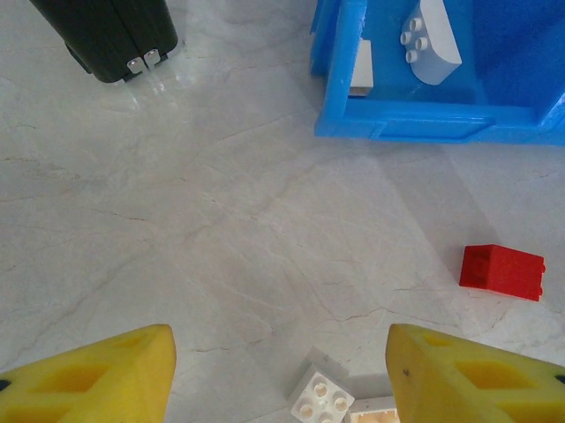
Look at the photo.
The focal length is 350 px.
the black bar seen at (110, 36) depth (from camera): 20.4 cm
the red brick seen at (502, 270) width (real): 3.1 cm
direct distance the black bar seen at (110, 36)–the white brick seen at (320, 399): 26.1 cm
